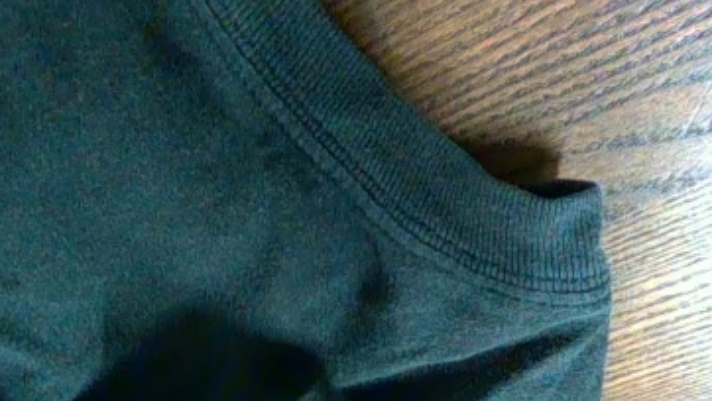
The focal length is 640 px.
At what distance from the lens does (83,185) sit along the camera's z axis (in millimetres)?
149

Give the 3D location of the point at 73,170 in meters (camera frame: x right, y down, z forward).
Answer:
(-0.064, -0.007, 0.148)

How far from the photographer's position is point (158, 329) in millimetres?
161

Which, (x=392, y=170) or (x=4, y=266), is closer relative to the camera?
(x=392, y=170)

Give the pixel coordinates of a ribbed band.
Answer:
(410, 197)

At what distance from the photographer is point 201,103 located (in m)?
0.137

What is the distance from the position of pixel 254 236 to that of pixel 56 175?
0.158 feet

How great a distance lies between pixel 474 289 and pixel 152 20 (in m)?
0.086

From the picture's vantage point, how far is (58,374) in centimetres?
17.4

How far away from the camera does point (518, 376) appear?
135 millimetres

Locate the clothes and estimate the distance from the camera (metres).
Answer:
(58,160), 0.148 metres

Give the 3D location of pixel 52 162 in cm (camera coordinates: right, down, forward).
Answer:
(-6.9, -0.8, 14.8)

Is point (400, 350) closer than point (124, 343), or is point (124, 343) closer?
point (400, 350)

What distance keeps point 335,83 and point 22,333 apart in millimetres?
109

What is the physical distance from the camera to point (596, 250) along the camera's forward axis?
0.430 feet

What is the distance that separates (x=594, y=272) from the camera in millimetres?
130

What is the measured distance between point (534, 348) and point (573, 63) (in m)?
0.060

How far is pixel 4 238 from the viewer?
0.158 meters

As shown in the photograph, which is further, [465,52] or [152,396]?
[152,396]
